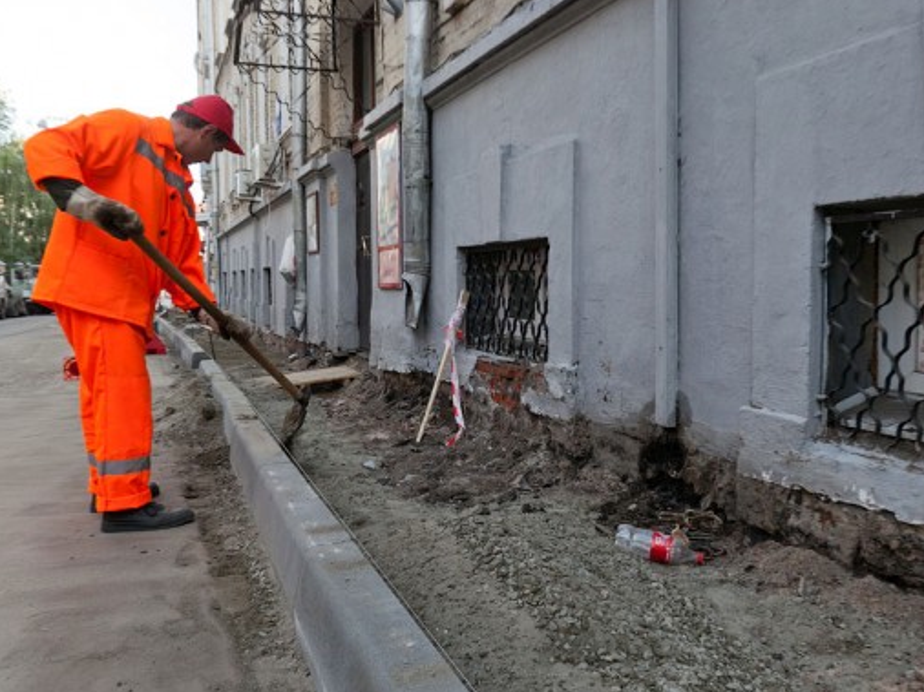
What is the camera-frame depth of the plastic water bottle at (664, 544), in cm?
275.4
